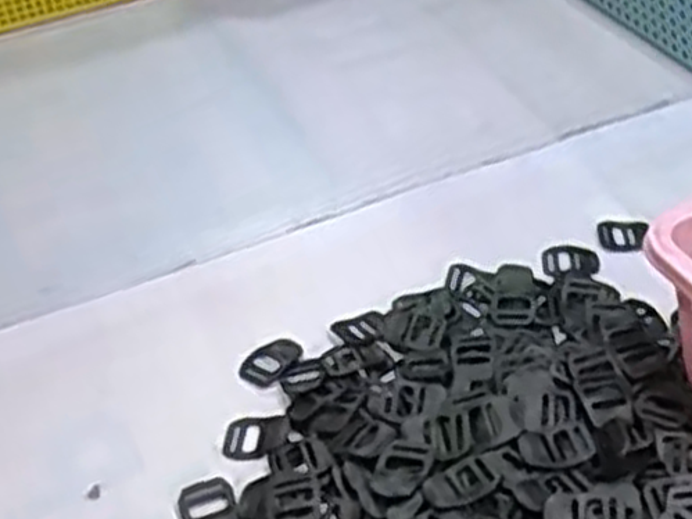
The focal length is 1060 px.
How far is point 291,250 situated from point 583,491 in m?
0.321

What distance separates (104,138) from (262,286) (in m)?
0.267

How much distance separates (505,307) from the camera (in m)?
0.688

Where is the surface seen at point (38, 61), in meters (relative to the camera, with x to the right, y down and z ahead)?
(-0.276, -0.180, 0.993)

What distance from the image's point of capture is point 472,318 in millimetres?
688

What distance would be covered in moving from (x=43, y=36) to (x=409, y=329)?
0.534 metres

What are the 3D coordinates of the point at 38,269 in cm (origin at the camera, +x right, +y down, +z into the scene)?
(-20.7, 0.6, 75.3)

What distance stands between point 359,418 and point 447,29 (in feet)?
1.685

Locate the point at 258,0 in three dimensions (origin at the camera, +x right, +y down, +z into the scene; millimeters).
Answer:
(-89, -268, 1107)

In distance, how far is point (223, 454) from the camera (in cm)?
63.3

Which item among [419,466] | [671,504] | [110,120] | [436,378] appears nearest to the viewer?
[671,504]

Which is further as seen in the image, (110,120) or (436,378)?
(110,120)

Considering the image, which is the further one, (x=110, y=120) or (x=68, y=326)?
(x=110, y=120)

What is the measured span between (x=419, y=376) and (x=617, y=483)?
0.505ft

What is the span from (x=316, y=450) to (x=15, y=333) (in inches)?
9.31

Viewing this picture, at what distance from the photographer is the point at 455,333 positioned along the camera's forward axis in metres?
0.671

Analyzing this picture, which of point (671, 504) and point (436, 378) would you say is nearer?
point (671, 504)

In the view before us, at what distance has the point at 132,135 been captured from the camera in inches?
37.12

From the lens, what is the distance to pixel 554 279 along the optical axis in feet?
2.352

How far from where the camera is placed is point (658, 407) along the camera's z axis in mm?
569

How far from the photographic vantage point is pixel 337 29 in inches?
40.64

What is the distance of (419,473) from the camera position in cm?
55.8

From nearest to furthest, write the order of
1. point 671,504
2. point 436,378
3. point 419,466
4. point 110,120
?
point 671,504
point 419,466
point 436,378
point 110,120
